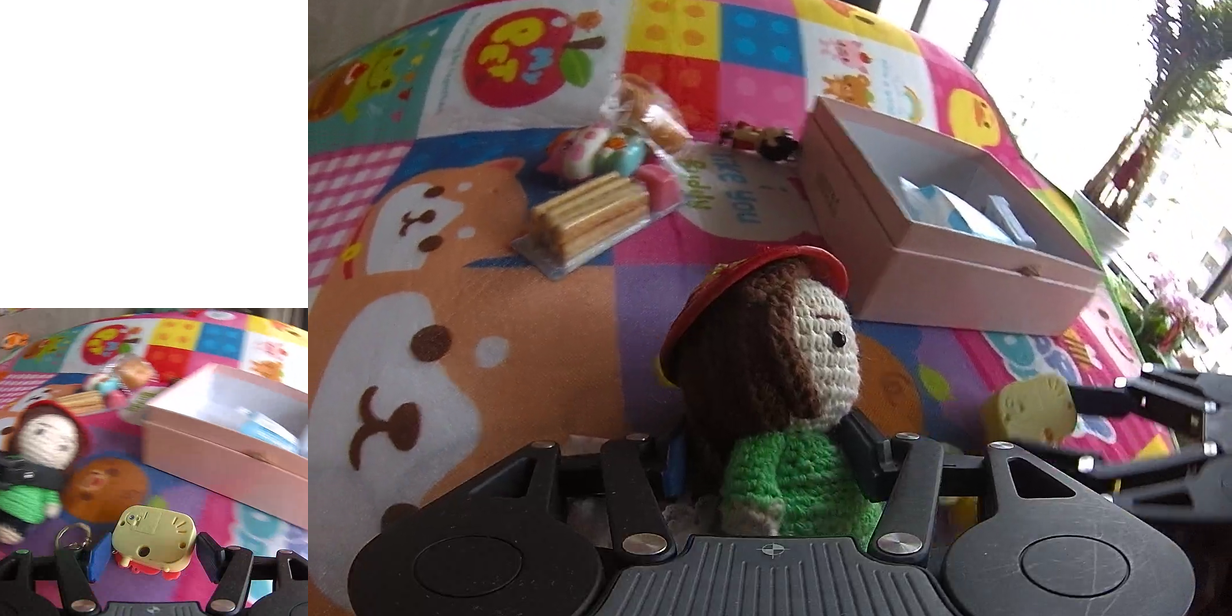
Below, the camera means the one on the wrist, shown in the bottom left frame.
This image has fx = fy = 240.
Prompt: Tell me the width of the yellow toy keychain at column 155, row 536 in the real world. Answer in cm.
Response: 5 centimetres

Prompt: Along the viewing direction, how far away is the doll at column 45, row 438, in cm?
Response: 17 centimetres

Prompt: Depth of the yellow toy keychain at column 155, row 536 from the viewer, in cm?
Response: 13 centimetres

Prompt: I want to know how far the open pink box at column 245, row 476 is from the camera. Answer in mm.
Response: 192 millimetres

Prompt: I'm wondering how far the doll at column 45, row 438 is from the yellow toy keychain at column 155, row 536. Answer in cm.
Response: 12 centimetres

